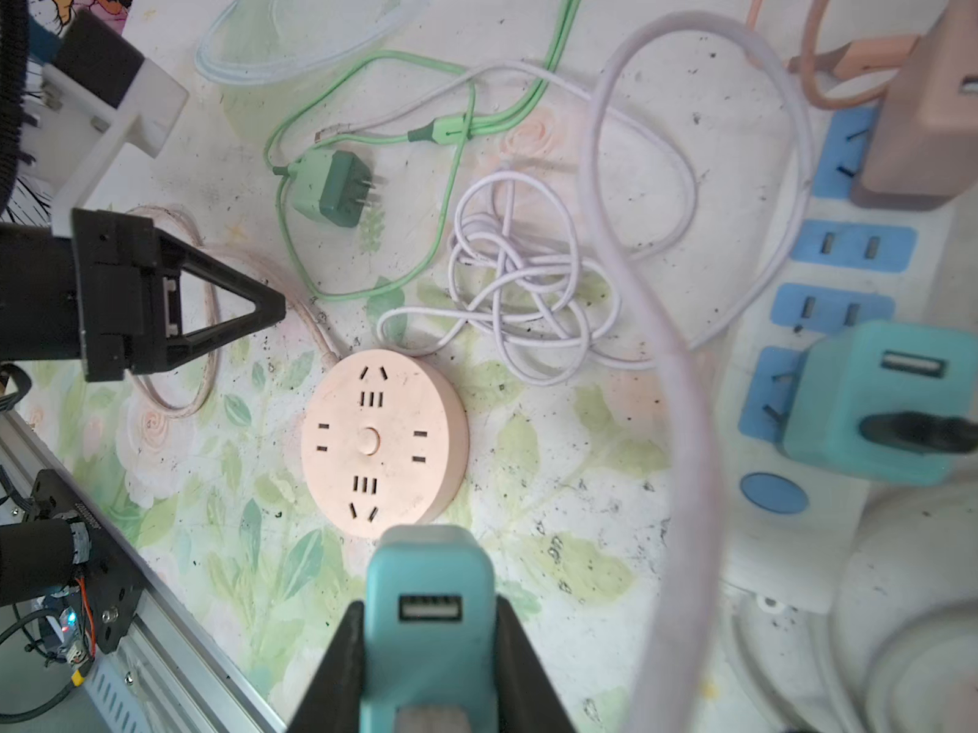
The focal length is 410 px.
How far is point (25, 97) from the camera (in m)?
0.17
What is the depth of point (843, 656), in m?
0.16
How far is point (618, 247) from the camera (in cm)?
21.3
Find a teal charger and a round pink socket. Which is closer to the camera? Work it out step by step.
Teal charger: pixel (882, 401), depth: about 11.1 cm
Round pink socket: pixel (384, 444), depth: about 23.1 cm
Depths: 11.1 < 23.1
Closer to the camera: teal charger
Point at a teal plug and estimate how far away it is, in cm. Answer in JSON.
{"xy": [426, 566], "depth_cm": 7.9}
